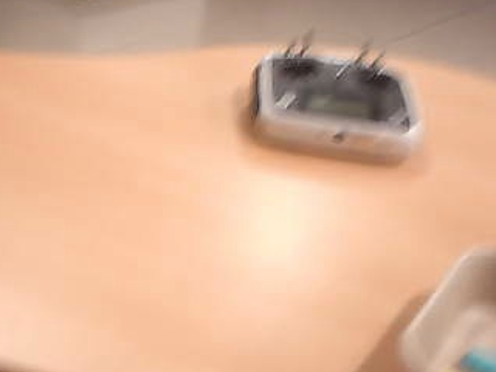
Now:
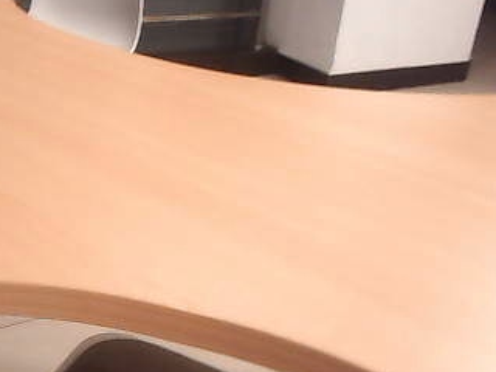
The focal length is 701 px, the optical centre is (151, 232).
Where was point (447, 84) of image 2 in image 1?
out of view
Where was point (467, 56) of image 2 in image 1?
out of view
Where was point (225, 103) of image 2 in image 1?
out of view
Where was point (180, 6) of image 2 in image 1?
out of view
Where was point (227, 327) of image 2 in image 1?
out of view
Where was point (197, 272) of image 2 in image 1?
out of view
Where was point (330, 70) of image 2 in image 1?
out of view
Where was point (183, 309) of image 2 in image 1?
out of view
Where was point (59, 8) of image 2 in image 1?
out of view
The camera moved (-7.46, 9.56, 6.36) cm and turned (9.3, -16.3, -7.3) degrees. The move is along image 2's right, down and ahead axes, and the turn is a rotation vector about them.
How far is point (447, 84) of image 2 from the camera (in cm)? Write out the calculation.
In image 1: out of view, so can't triangulate
Depth by eye ~ 357.5 cm
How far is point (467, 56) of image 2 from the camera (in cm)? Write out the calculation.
In image 1: out of view, so can't triangulate
Depth by eye ~ 365.1 cm
